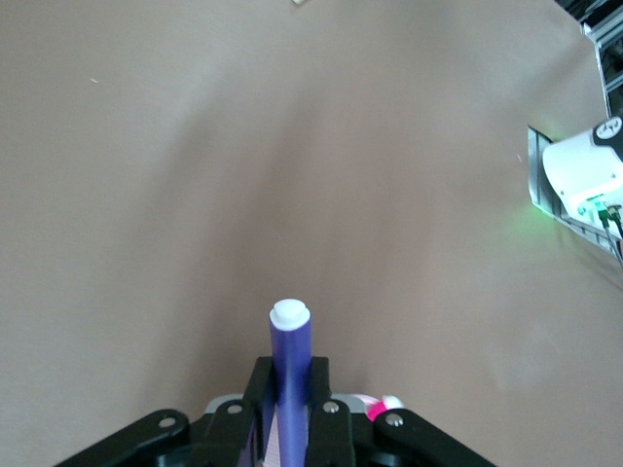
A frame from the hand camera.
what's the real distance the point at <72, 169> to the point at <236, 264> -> Around 17.2 cm.
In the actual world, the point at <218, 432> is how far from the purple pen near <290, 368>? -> Around 4.6 cm.
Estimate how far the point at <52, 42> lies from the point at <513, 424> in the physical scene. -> Around 66.8 cm.
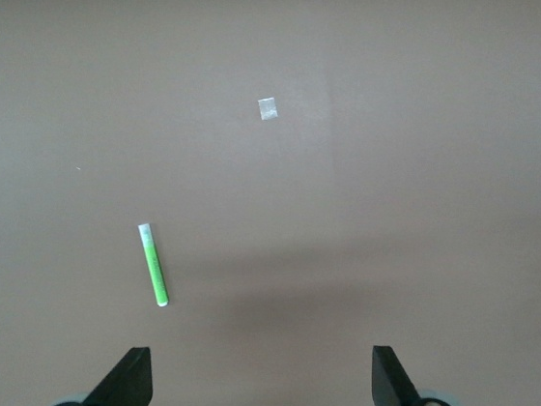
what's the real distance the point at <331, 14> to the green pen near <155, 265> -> Around 46.1 cm.
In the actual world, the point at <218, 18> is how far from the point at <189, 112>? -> Around 14.2 cm.
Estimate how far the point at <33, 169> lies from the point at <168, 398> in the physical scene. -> Around 42.3 cm.
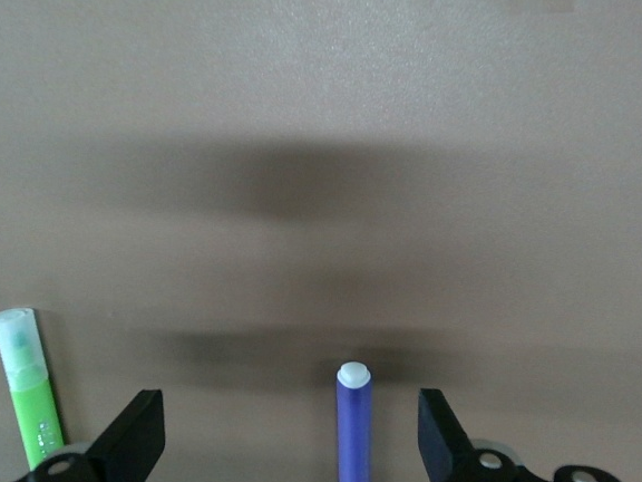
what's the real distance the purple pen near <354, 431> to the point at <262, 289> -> Around 8.0 cm.
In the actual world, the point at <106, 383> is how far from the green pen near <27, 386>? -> Around 3.4 cm.
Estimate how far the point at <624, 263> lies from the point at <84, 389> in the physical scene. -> Around 25.3 cm.
